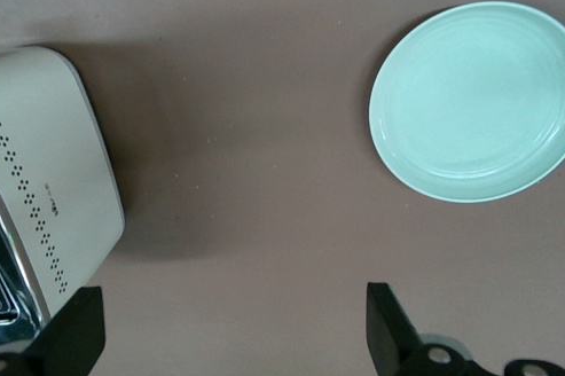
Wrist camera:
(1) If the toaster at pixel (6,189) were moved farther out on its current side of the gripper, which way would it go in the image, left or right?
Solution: left
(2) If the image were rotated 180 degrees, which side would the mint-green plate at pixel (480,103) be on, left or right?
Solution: left
